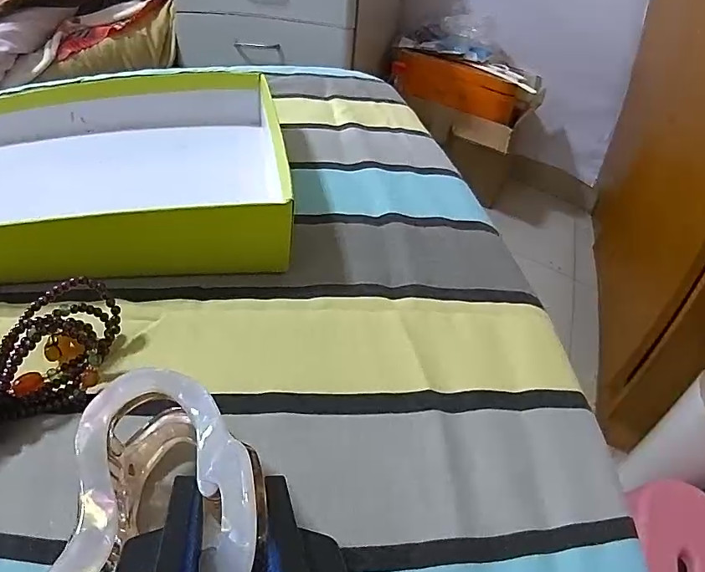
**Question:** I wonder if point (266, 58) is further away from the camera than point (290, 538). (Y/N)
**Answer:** Y

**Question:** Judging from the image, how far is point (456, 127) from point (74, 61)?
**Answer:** 31.8 inches

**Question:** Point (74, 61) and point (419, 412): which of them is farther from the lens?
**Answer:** point (74, 61)

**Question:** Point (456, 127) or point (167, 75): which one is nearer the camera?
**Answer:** point (167, 75)

